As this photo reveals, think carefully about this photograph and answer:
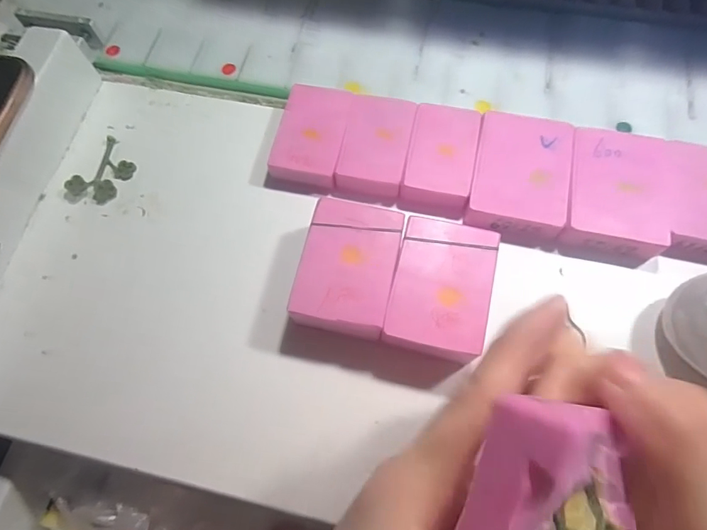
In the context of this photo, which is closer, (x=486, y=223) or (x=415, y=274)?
(x=415, y=274)

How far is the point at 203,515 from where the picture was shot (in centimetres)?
29.1

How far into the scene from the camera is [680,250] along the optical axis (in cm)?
27.0

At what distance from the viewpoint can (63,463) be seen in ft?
0.962

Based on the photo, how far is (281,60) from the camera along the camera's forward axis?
33.4 cm

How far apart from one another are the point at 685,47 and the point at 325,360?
1.138 ft

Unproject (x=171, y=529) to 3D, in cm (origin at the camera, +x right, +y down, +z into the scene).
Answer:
(-11.5, 16.7, 27.7)

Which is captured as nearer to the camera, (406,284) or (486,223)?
(406,284)

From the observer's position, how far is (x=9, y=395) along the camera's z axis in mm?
262

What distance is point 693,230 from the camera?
10.40 inches

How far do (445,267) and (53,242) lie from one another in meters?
0.258

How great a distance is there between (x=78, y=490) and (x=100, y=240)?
0.549 ft

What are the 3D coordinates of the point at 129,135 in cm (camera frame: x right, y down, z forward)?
(-16.4, -9.5, 32.1)

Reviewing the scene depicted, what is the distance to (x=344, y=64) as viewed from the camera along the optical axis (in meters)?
0.329

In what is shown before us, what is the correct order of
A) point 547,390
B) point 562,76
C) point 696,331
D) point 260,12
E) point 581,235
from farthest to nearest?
1. point 260,12
2. point 562,76
3. point 581,235
4. point 696,331
5. point 547,390

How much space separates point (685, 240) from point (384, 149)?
0.192 m

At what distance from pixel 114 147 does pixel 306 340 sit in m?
0.203

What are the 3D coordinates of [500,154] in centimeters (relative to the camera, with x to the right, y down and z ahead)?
(9.5, -7.1, 28.2)

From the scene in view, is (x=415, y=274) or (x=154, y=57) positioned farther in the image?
(x=154, y=57)

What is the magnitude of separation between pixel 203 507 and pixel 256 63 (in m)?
0.319

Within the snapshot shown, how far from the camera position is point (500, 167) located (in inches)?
10.96

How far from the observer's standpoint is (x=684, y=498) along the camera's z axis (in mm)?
115

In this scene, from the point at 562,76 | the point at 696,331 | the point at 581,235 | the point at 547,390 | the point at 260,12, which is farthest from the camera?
the point at 260,12
